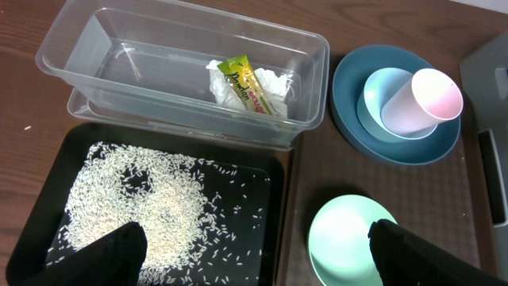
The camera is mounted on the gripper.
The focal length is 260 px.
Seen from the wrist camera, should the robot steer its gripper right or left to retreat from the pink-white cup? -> left
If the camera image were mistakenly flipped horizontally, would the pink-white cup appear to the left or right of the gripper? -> left
